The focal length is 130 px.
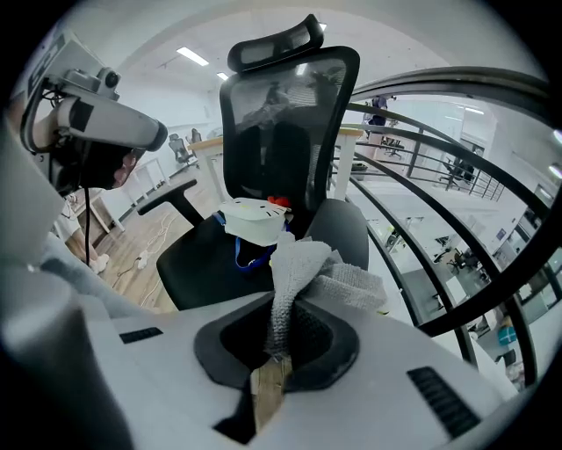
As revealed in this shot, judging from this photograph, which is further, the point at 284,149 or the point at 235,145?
the point at 235,145

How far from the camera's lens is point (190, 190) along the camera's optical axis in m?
2.102

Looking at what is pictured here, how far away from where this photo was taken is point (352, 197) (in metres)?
1.400

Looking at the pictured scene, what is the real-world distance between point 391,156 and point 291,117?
3.882m

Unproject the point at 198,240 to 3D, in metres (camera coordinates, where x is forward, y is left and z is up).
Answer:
(0.431, 0.304, -0.050)

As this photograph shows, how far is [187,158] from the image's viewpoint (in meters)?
3.205

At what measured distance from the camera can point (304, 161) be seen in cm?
35.4

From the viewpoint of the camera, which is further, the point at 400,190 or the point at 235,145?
the point at 400,190

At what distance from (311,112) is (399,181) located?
43.5cm

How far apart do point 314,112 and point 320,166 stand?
0.493ft

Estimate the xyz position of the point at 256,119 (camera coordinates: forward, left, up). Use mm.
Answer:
(366, 87, 359)

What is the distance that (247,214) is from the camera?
0.361 metres

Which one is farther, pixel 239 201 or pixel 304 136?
pixel 239 201

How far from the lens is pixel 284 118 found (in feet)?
1.075

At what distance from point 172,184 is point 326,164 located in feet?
12.403

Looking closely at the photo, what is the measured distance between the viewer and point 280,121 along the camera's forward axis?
337mm

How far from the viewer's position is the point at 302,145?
1.106ft
